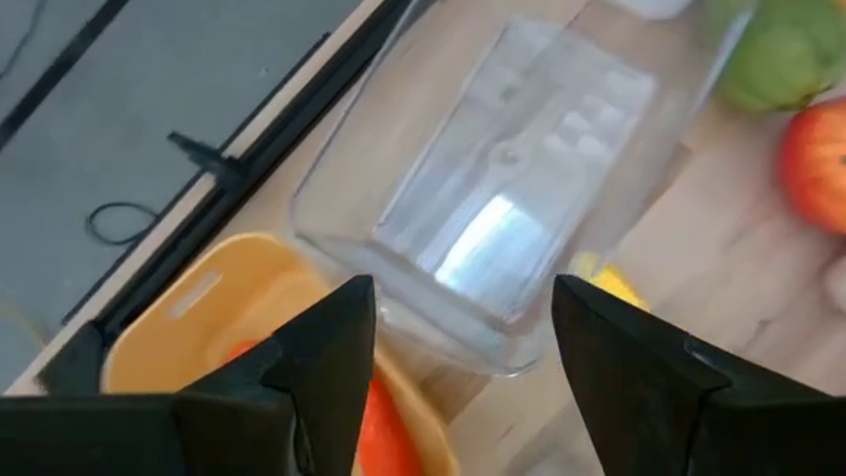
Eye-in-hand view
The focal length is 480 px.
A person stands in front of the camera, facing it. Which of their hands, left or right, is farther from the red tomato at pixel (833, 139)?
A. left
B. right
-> B
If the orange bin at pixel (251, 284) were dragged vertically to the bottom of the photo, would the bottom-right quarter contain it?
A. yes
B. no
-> B
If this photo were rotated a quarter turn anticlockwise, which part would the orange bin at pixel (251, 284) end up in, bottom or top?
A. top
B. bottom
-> B
